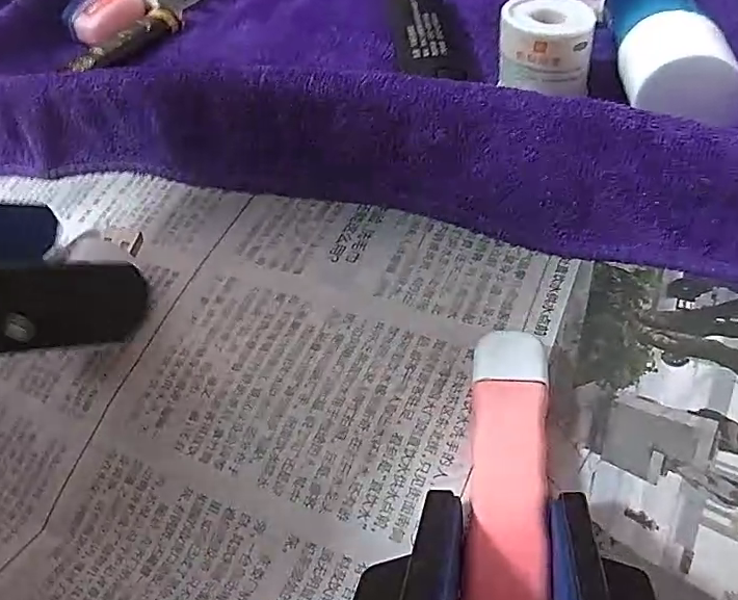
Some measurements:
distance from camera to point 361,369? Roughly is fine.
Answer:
15cm.
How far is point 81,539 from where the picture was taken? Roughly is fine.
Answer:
13cm.
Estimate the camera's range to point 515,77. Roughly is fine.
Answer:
18cm.
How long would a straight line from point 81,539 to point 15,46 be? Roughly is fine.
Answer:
24cm.
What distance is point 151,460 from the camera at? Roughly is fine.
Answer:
14cm.
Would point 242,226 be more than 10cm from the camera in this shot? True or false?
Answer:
True.
